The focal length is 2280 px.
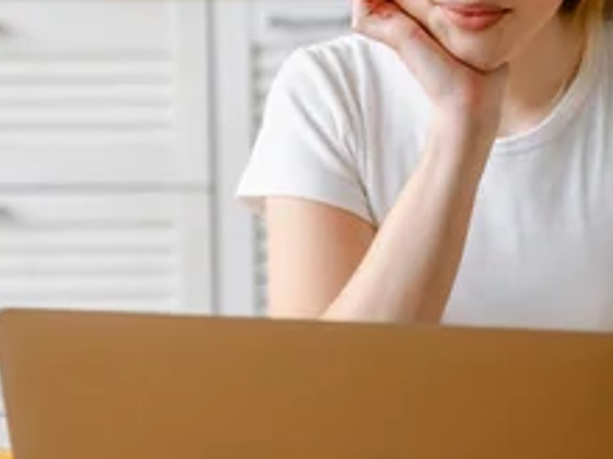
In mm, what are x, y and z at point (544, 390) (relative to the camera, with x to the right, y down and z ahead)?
(126, 86, 1209)

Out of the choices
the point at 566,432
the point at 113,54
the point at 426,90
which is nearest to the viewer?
the point at 566,432

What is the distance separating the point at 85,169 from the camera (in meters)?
3.03

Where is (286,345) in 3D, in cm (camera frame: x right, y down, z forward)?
(-1, 6, 123)

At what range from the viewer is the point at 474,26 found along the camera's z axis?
174cm

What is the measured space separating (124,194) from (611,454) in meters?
1.87

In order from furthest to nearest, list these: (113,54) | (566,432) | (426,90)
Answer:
(113,54) > (426,90) > (566,432)

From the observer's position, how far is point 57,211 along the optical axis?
9.99ft

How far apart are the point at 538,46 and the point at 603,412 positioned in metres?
0.73

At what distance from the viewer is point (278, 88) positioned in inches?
77.7

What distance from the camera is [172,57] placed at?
298cm

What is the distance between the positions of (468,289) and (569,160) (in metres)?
0.14

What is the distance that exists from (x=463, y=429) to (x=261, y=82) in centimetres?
179

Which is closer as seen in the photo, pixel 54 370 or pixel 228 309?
pixel 54 370

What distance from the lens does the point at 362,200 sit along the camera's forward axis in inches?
75.4

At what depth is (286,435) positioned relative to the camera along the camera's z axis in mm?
1251

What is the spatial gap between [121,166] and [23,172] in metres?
0.13

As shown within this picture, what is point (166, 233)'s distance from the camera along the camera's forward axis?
3056 millimetres

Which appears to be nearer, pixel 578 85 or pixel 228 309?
pixel 578 85

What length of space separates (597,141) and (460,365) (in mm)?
723

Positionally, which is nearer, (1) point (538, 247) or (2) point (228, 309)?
(1) point (538, 247)

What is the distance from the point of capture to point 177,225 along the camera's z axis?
10.0ft

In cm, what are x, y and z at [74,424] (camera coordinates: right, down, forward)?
(-13, 11, 129)
